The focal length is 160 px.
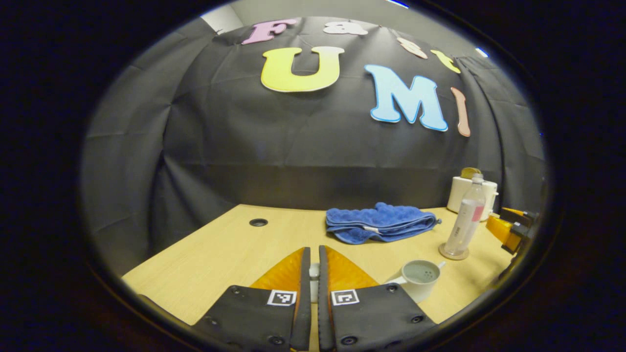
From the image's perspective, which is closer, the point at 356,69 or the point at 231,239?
the point at 231,239

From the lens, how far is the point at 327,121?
1.752 feet

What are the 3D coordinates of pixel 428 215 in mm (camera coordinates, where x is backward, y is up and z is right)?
(-376, -128, 356)

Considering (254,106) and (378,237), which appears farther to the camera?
(254,106)

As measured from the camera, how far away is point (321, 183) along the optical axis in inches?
22.83

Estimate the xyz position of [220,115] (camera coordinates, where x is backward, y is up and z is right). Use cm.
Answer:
(-51.8, 30.0, -38.4)

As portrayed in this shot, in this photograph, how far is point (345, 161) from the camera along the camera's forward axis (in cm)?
55.2

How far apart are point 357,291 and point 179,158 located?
2.725ft

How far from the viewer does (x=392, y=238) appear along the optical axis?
36.1cm

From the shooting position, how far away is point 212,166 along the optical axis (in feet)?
1.85

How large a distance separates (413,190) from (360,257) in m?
0.42

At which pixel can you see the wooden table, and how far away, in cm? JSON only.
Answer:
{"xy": [230, 254], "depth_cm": 27.5}

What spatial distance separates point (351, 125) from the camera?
53.3 cm

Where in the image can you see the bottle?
[465, 222]

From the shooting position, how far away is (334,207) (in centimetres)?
60.5

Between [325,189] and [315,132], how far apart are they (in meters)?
0.25

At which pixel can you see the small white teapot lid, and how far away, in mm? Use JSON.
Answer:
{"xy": [314, 273], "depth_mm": 92}

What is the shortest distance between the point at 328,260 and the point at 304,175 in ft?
1.56

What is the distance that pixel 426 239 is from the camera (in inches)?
12.91

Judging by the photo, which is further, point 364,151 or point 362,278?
point 364,151
